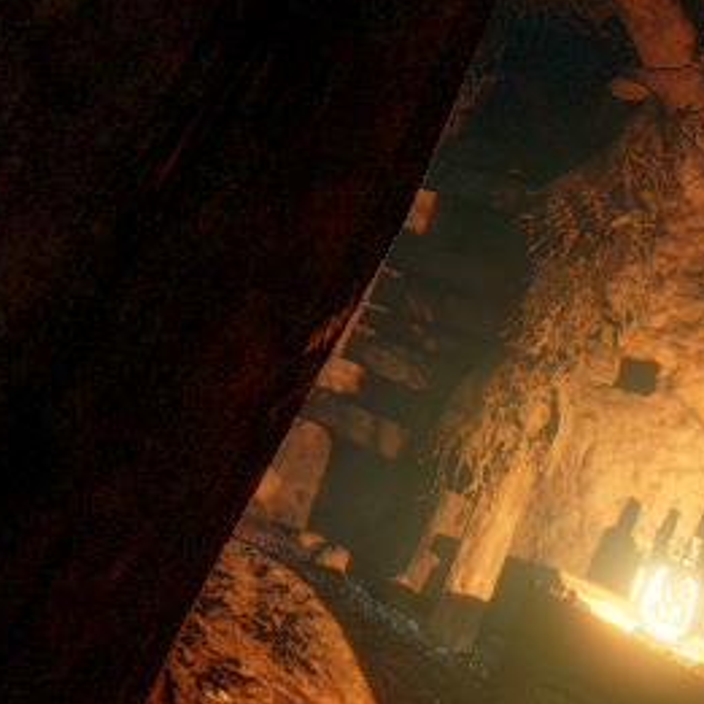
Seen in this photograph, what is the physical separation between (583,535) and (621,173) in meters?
2.38

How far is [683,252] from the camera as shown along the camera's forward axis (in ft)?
18.5

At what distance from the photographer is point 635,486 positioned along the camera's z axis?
5.64 m

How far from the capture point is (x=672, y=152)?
5521 millimetres

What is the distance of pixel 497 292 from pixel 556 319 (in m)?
0.79

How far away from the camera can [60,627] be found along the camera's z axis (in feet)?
2.76

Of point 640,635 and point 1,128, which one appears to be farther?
point 640,635

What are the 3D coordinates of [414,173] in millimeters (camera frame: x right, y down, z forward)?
(66, -187, 872)

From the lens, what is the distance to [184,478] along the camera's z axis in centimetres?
85

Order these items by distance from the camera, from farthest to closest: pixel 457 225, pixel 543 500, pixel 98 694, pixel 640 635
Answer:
pixel 457 225
pixel 543 500
pixel 640 635
pixel 98 694

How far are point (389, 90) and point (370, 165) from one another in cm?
8

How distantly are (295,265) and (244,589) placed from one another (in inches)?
132

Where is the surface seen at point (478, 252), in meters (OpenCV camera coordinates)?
(1.01, -0.81, 6.68)

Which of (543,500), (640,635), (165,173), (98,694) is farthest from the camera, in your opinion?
(543,500)

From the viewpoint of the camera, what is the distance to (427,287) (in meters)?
6.57

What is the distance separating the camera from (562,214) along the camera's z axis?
17.9 ft

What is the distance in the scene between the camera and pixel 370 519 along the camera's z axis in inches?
261

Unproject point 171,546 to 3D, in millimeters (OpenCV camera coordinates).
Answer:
(-165, 174, 846)

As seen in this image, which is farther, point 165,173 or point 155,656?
point 165,173

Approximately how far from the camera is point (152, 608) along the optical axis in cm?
85

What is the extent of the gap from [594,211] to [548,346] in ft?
3.02

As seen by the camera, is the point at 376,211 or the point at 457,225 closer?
the point at 376,211

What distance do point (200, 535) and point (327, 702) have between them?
2.72 metres
